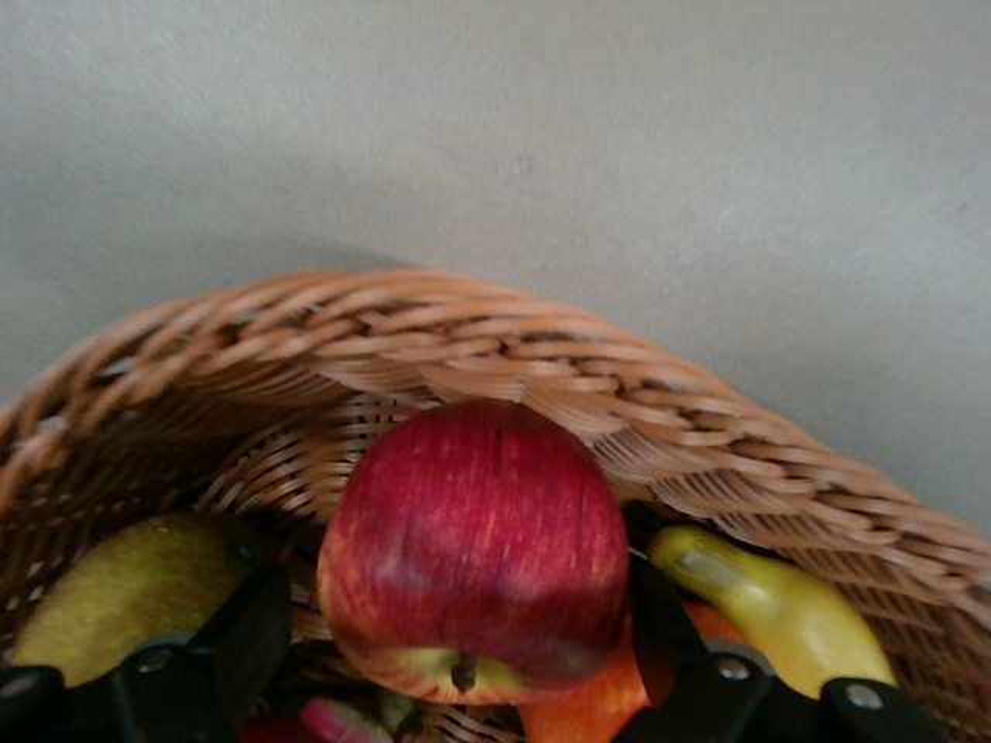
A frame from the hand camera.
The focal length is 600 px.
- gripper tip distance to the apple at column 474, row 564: 5.7 centimetres.
